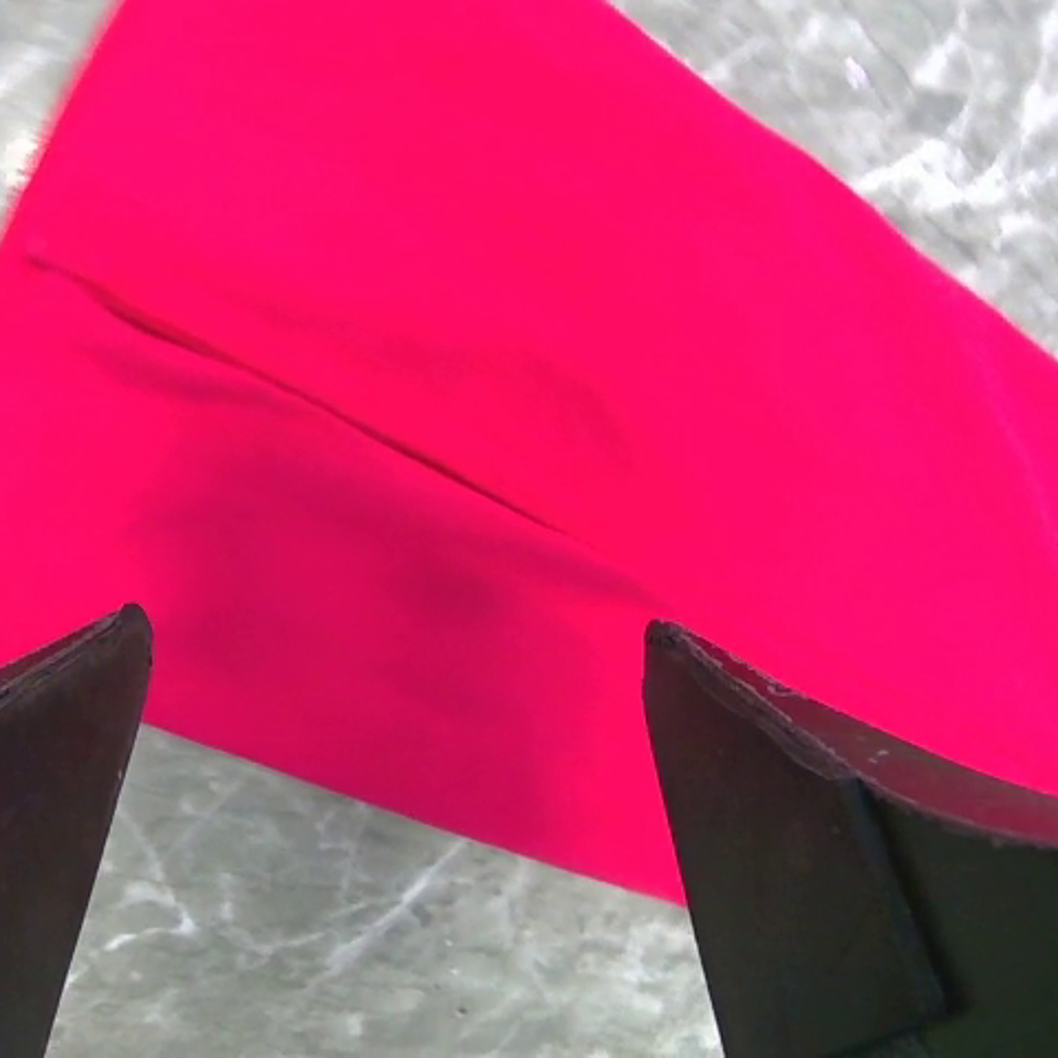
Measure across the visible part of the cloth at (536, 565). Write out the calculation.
True size ~ 22.6 cm
Opposite edges: (447, 827), (702, 83)
Apparent size = sqrt((702 - 447)**2 + (827 - 83)**2) = 786 px
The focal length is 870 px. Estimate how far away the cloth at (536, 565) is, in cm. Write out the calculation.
Distance from the camera = focal length * true size / apparent size = 870 * 22.6 / 786 = 25.0 cm
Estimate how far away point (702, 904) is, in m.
0.12
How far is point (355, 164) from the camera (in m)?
0.22
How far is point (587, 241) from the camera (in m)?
0.24
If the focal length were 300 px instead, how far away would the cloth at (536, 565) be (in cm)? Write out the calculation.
Distance from the camera = focal length * true size / apparent size = 300 * 22.6 / 786 = 8.6 cm
